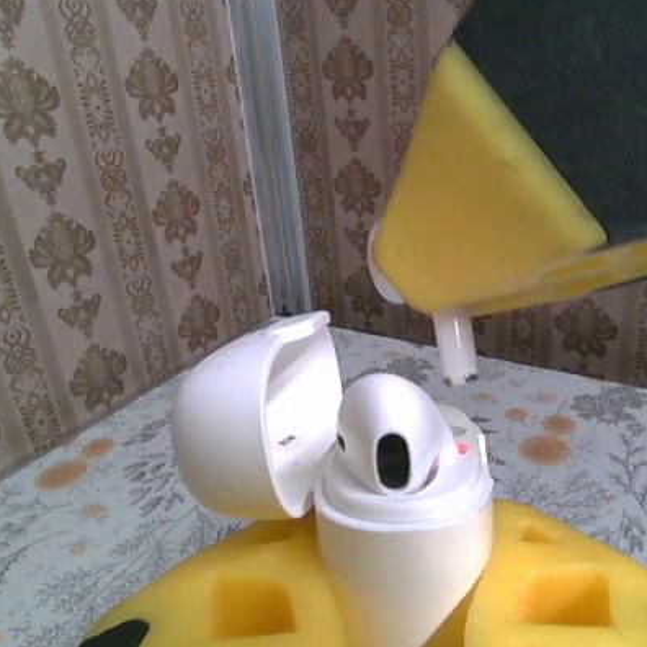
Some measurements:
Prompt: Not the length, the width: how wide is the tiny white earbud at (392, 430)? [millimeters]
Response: 12 mm or so.

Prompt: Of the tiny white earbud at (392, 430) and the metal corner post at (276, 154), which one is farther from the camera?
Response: My answer is the metal corner post.

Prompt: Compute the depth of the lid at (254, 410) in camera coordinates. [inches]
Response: It's 2.6 in away.

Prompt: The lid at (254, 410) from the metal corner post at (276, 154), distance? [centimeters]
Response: The distance is about 76.7 cm.

